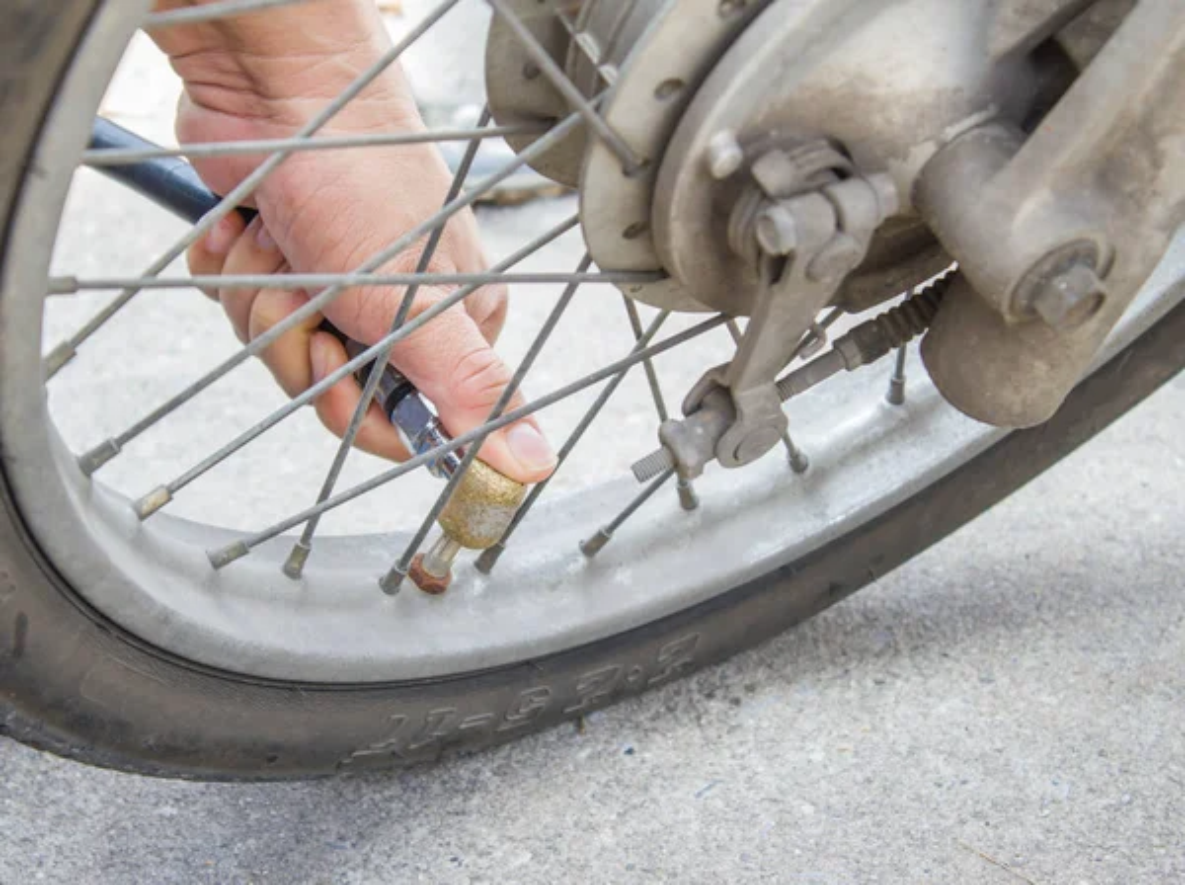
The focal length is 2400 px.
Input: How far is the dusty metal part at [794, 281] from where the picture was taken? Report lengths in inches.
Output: Roughly 24.1 inches.
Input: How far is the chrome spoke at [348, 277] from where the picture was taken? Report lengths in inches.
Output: Roughly 24.6 inches.
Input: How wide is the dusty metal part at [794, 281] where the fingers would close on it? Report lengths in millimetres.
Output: Roughly 29 millimetres.
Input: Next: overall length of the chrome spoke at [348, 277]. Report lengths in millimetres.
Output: Roughly 160 millimetres.
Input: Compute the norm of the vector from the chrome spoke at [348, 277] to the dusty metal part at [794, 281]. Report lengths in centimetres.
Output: Roughly 11.6 centimetres.
